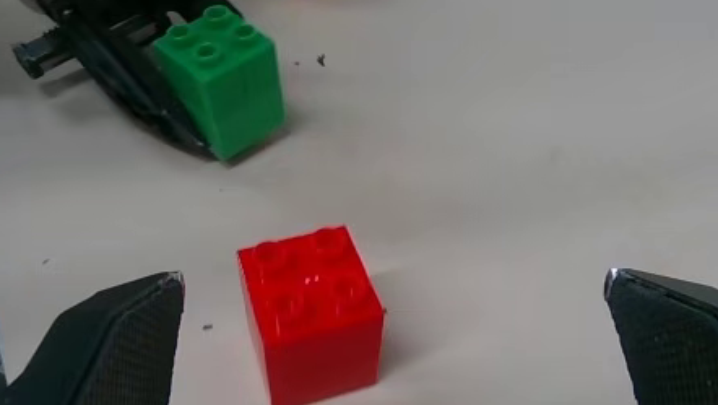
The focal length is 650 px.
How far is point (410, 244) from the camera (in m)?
0.209
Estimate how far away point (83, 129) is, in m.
0.249
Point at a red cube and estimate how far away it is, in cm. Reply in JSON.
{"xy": [315, 311], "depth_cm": 15.6}
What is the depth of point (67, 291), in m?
0.198
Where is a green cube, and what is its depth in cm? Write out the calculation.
Pixel: (218, 60)
Edge pixels: (195, 20), (267, 136)
Size in pixels = √((267 - 195)² + (136 - 20)²) = 137 px
Actual size ≈ 4.7 cm
Distance = focal length · actual size / size in pixels = 650 · 4.7 / 137 = 22.3 cm
